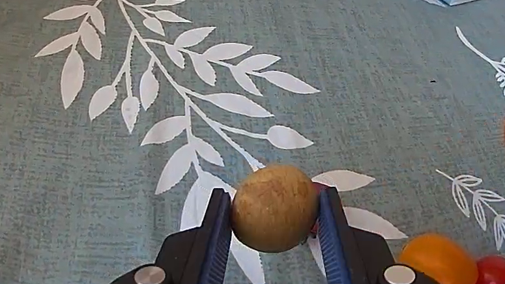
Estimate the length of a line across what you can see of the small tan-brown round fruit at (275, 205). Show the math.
Real span ≈ 2.8 cm
Opposite edges: (271, 253), (279, 163)
Span in pixels = √((279 - 271)² + (253 - 163)²) = 90 px
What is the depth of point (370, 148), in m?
0.258
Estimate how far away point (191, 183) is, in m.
0.221
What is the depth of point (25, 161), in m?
0.202
